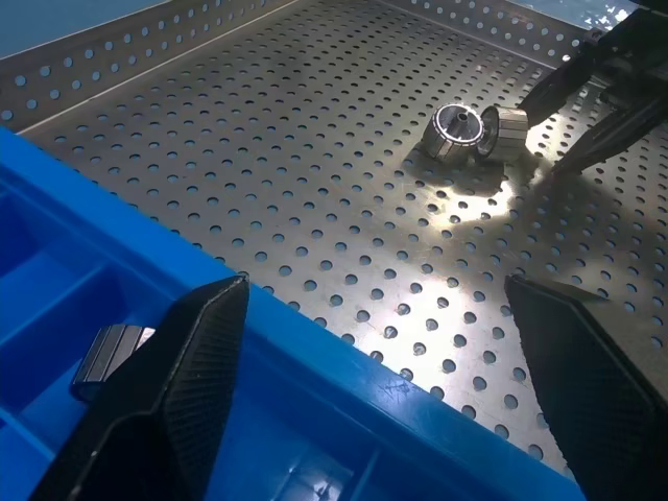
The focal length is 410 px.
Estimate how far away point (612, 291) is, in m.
0.225
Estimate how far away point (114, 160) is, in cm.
23.7
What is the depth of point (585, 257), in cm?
23.9
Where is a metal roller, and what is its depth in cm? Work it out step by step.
Location: (502, 143)
Endpoints: (499, 160), (506, 108)
Apparent span = sqrt((506 - 499)**2 + (160 - 108)**2) = 52 px
Physical span ~ 3.4 cm
Depth = focal length * physical span / apparent span = 410 * 3.4 / 52 = 26.8 cm
